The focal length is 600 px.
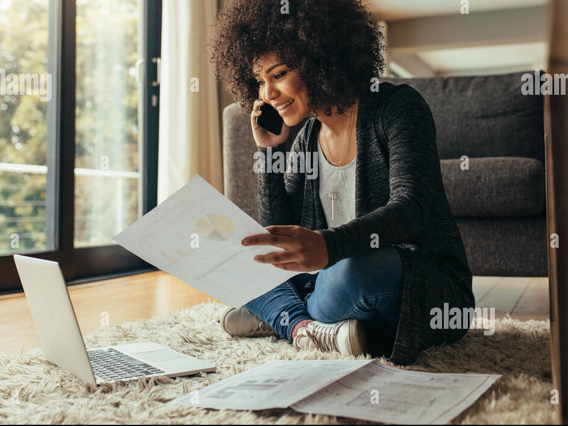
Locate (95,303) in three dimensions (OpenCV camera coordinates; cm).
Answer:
(-65, 31, 208)

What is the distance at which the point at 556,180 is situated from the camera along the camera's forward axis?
99 cm

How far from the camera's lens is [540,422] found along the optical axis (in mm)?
784

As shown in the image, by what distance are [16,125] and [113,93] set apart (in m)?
1.21

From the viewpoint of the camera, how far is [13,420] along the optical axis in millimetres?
815

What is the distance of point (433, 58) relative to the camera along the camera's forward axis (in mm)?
8321

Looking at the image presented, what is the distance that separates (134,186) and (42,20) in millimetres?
1102

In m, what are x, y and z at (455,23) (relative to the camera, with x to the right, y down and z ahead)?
(1.82, -2.01, 6.33)

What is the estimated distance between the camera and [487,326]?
1.52m

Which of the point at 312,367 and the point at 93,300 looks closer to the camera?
the point at 312,367

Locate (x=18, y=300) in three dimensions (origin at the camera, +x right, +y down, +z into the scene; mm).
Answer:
(-948, 314, 2173)

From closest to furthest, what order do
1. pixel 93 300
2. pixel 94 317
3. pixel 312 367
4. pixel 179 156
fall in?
1. pixel 312 367
2. pixel 94 317
3. pixel 93 300
4. pixel 179 156

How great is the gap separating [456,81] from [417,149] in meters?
1.42

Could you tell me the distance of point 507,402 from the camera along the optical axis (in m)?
0.86

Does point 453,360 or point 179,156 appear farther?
point 179,156

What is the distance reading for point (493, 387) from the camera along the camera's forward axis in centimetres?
94

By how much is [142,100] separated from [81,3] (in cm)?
60

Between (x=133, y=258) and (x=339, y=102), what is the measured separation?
2279mm

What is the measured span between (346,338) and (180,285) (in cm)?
158

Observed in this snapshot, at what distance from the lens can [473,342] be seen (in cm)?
131

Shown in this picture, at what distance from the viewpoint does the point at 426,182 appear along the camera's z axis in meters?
1.06

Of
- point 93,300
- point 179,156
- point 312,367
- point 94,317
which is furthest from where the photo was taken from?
point 179,156

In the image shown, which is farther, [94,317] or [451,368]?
[94,317]
